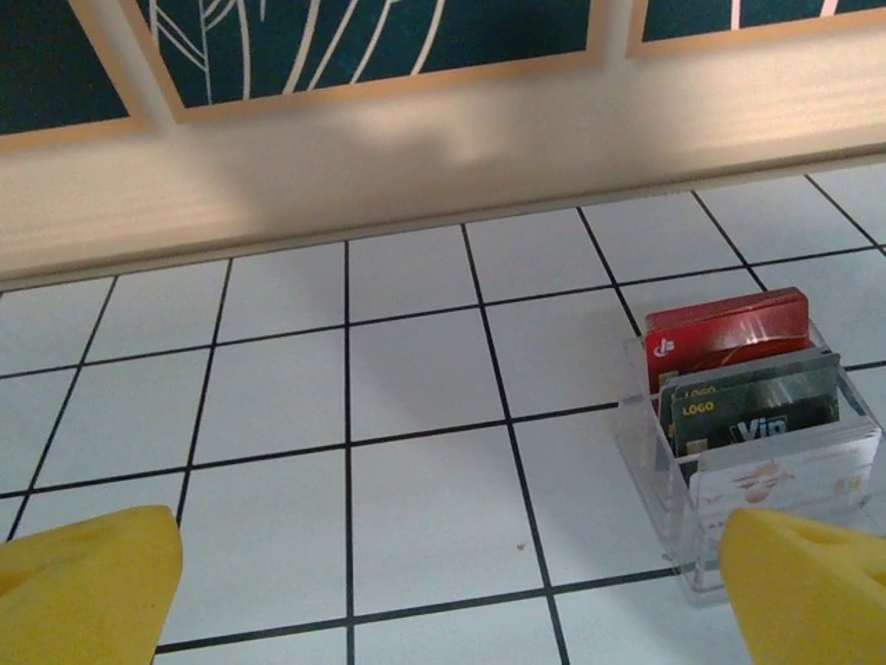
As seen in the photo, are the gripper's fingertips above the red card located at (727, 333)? No
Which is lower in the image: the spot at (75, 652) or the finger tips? The spot at (75, 652)
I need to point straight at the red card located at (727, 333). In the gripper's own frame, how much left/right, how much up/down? Right 14.2 centimeters / down 4.9 centimeters
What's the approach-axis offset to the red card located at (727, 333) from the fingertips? 17.9 centimeters
